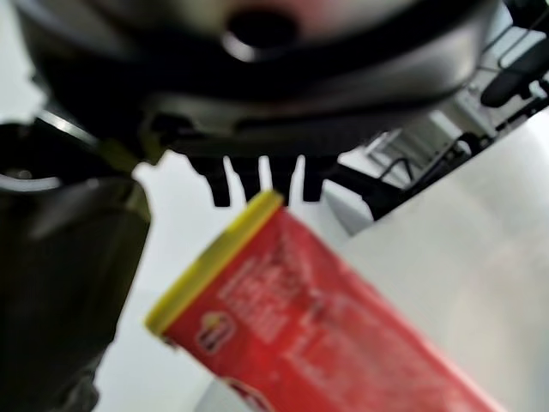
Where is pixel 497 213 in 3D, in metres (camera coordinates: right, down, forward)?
(0.272, -0.001, 0.316)

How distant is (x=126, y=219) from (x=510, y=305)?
0.960 feet

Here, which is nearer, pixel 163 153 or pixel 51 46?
pixel 51 46

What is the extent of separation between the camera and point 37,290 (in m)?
0.05

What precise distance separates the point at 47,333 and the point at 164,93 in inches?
2.24

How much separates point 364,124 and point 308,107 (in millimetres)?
16

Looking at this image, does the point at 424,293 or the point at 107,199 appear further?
the point at 424,293

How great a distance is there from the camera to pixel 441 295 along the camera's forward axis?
0.993 feet

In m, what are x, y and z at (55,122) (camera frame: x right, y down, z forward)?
(-0.048, -0.020, 0.057)

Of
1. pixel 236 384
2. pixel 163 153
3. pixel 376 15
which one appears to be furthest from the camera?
pixel 236 384

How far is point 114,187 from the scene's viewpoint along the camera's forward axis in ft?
0.19

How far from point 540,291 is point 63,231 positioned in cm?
29.9

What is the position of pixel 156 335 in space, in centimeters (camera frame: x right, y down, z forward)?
(-5.3, 5.4, 11.7)

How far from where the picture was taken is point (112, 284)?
65 mm

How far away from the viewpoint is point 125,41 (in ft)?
0.14

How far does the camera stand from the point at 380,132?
0.214ft

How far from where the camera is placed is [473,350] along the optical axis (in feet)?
0.72

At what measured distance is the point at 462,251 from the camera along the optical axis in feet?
1.06

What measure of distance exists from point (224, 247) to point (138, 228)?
5.5 centimetres

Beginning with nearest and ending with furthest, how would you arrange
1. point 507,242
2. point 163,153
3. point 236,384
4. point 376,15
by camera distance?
point 376,15 < point 163,153 < point 236,384 < point 507,242

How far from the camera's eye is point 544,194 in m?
0.27

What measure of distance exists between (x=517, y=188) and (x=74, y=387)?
0.43 metres

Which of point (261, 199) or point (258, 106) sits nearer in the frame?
point (258, 106)
